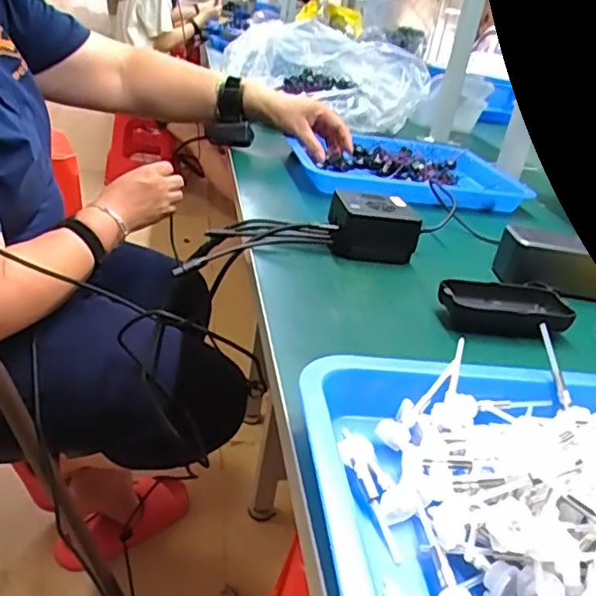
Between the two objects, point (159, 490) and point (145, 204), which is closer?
point (145, 204)

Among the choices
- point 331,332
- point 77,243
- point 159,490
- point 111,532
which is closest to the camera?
point 331,332

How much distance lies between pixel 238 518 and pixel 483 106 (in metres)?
1.05

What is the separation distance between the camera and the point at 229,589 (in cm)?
108.3

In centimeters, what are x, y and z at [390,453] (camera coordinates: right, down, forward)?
(5.4, 9.0, 34.7)

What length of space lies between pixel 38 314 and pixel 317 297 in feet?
1.14

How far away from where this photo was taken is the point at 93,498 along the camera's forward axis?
3.480 feet

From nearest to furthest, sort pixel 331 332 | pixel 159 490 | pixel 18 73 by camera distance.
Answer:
pixel 331 332 → pixel 18 73 → pixel 159 490

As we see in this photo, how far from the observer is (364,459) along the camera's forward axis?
313mm

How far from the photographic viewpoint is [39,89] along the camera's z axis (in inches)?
33.39

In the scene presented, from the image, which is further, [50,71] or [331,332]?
[50,71]

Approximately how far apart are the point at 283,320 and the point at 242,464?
102.3 centimetres

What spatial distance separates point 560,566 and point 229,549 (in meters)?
1.01

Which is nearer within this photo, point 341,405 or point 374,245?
point 341,405

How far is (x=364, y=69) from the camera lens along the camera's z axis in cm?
117.7

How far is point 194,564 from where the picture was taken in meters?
1.13

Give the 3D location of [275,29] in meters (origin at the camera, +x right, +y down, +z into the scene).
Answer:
(-0.043, -0.526, 1.173)

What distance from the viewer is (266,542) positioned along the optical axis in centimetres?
117.5

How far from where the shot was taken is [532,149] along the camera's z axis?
937mm

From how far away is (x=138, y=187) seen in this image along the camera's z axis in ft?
2.76

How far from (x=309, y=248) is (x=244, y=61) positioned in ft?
2.21

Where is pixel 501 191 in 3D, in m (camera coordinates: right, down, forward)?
(0.277, -0.145, 0.813)

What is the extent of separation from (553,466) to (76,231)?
659 mm
